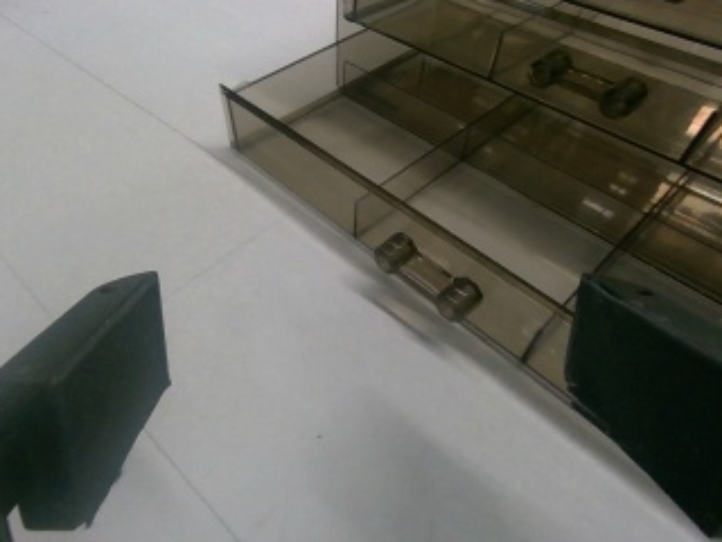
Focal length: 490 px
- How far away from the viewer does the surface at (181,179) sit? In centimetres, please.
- 20.2 cm
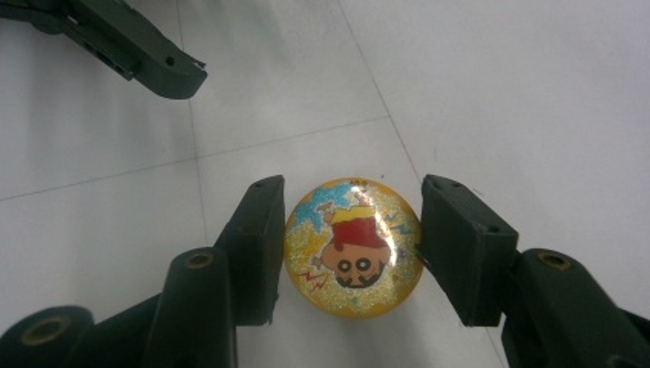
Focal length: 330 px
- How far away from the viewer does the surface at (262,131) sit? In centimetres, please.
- 15.5 cm
